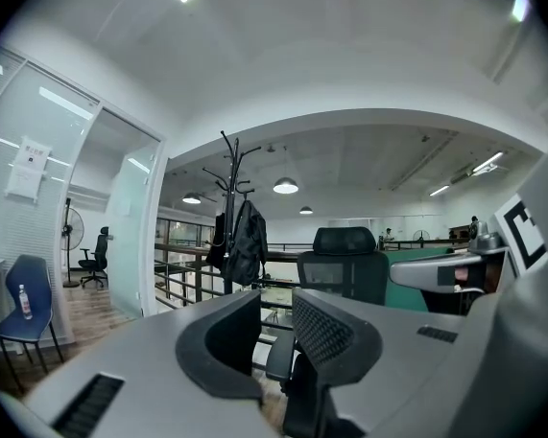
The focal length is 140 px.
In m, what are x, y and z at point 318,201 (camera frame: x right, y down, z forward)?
(1.717, -0.678, 5.466)

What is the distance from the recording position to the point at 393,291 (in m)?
0.627

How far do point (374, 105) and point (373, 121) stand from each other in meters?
0.158

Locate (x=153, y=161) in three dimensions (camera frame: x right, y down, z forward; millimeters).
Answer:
(-1524, -727, 1457)

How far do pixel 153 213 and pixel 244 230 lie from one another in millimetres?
1498

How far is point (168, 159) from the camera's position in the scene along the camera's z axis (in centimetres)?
164.7

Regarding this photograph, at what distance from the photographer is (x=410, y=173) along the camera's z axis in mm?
3676

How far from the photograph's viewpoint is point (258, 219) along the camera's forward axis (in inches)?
28.94

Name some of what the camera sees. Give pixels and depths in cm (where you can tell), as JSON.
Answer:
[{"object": "backpack", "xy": [246, 249], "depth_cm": 63.5}, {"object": "rack", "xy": [232, 170]}]

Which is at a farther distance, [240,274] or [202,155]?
[202,155]

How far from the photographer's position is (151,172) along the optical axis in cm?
142.9

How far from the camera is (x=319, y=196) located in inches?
212.96

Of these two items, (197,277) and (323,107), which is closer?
(323,107)

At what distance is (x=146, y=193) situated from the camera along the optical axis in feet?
4.560

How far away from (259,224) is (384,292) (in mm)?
758

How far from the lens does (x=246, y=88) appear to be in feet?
4.832

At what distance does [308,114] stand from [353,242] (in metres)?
1.097

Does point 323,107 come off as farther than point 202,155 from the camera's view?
No
